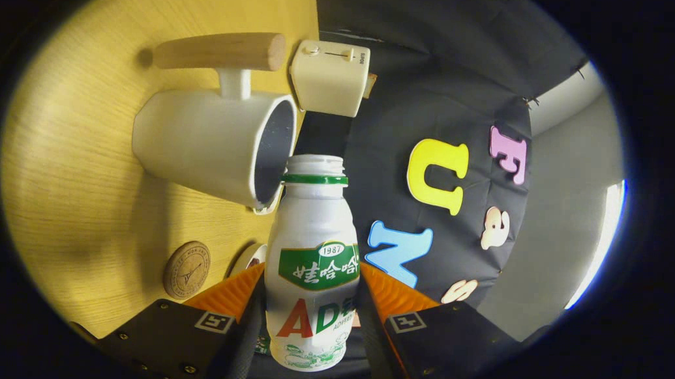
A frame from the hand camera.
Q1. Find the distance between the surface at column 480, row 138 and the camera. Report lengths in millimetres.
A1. 805 millimetres

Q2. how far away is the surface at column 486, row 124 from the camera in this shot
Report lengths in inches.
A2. 32 inches

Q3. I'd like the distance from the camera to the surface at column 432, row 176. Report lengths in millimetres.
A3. 777 millimetres

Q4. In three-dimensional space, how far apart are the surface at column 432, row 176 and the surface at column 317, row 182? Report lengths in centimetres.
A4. 78 centimetres

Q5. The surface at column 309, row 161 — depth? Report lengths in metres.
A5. 0.11 metres

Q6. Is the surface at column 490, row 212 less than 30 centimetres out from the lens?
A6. no

